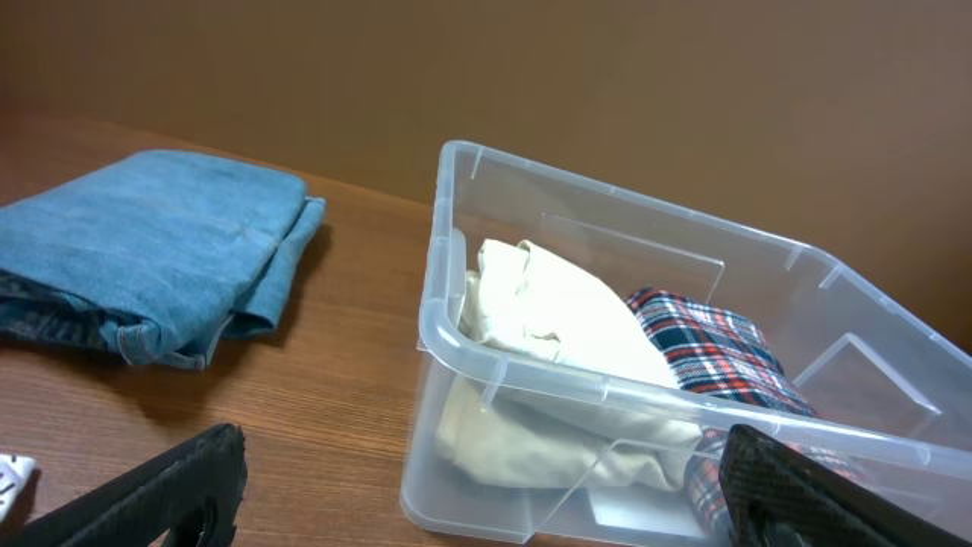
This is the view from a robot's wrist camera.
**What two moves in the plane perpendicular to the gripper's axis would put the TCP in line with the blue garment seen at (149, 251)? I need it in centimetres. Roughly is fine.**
The gripper should go 21 cm to the left and 5 cm down.

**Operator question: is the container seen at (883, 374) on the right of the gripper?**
Yes.

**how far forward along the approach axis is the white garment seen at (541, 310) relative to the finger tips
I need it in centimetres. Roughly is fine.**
Still 22 cm.

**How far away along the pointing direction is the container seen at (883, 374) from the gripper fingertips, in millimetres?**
Still 231 mm.

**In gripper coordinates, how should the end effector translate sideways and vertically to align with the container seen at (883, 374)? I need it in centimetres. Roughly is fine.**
The in-plane displacement from the gripper axis to the container seen at (883, 374) amounts to 30 cm to the right and 16 cm down.

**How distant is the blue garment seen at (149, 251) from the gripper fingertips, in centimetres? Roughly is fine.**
Around 30 cm, I'd say.

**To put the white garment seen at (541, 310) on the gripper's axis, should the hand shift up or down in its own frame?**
Shift down.

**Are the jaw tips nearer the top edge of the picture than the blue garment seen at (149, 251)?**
No.

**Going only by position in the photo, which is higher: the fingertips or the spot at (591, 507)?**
The fingertips are higher in the photo.

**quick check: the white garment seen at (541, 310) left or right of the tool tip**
Right, judging by the image.

